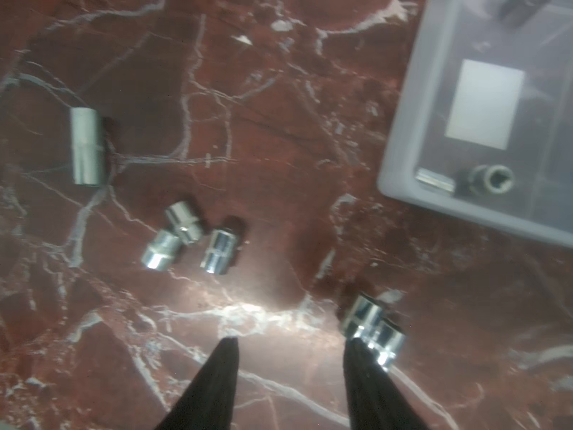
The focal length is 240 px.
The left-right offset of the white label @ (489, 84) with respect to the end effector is 12 cm to the right.
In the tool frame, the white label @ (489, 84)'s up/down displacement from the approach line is 9 cm up.
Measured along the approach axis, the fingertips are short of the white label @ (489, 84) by 10 cm.
